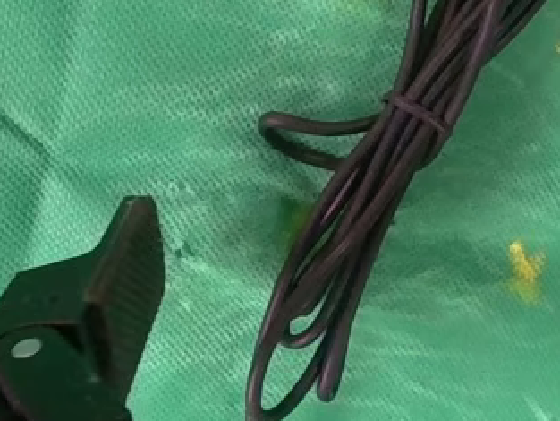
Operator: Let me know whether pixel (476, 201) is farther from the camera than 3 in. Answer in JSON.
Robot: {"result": true}
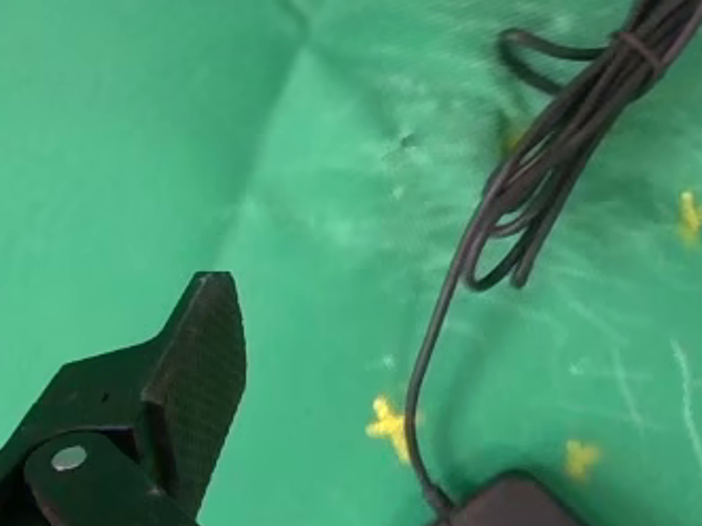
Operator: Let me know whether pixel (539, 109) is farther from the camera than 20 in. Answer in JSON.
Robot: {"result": false}
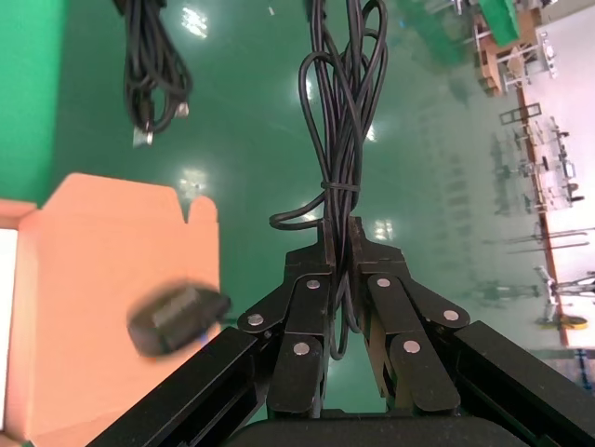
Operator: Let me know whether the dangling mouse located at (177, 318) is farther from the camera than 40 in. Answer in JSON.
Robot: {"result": false}
